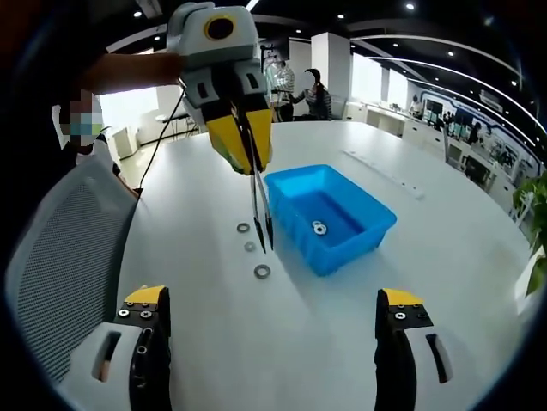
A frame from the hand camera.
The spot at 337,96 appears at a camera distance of 217.6 cm.
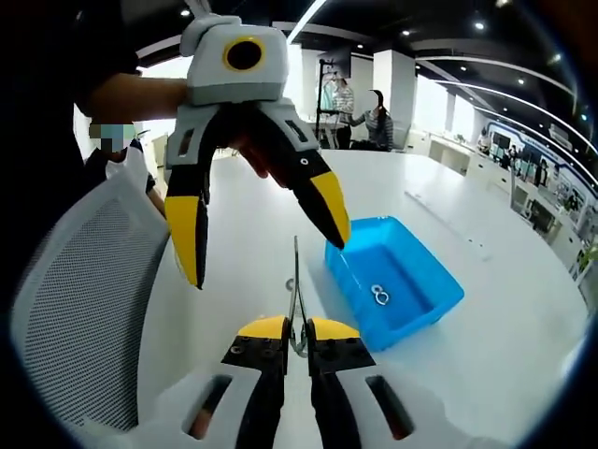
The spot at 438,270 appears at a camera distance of 19.6 cm.
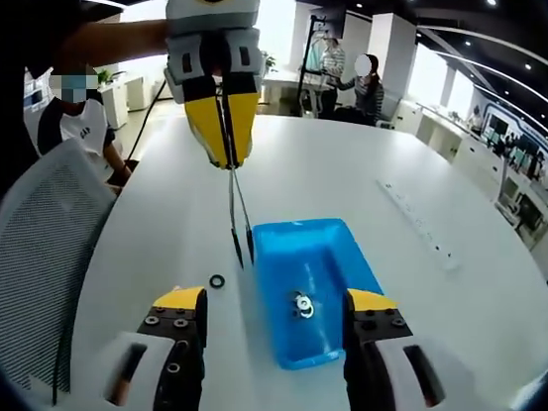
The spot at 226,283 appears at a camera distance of 23.9 cm.
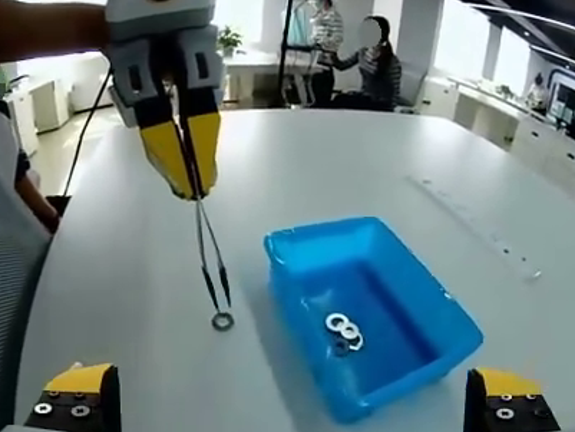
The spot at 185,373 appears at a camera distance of 19.7 cm.
